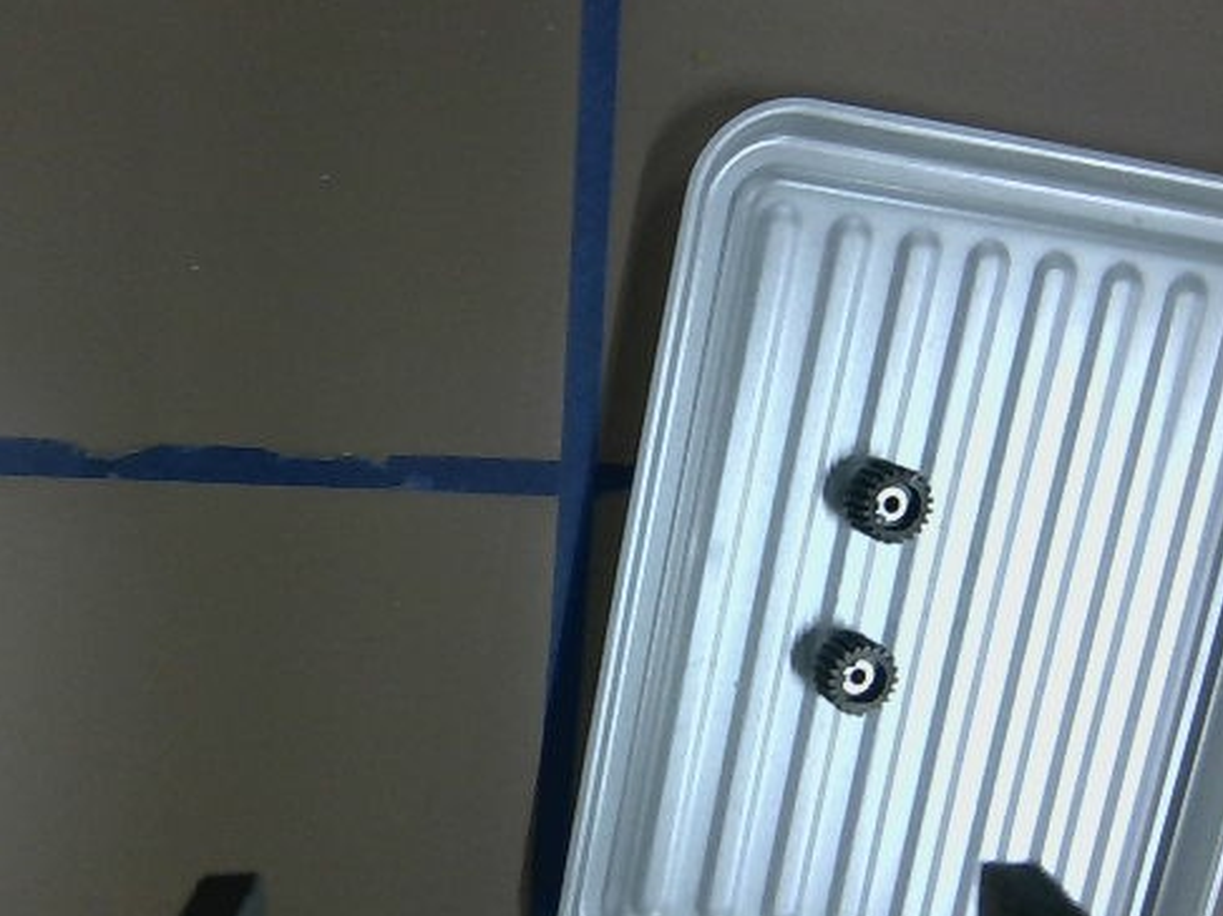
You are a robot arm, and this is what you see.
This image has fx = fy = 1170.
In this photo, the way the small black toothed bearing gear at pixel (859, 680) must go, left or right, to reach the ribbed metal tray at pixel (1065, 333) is right.
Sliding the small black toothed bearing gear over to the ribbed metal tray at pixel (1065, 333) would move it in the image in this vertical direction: up.
